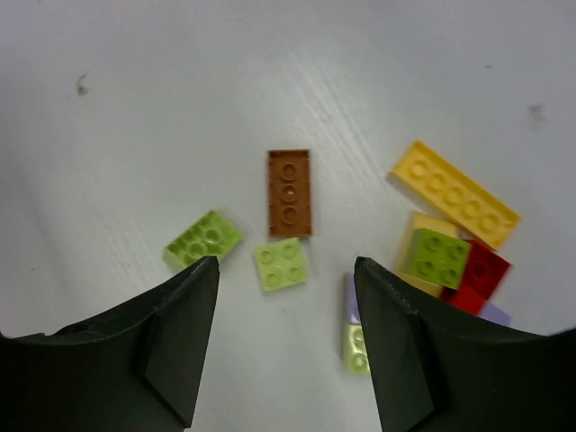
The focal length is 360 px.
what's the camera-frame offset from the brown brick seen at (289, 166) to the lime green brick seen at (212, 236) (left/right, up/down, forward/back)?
5.4cm left; 5.1cm down; 1.1cm back
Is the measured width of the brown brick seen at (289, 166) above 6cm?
no
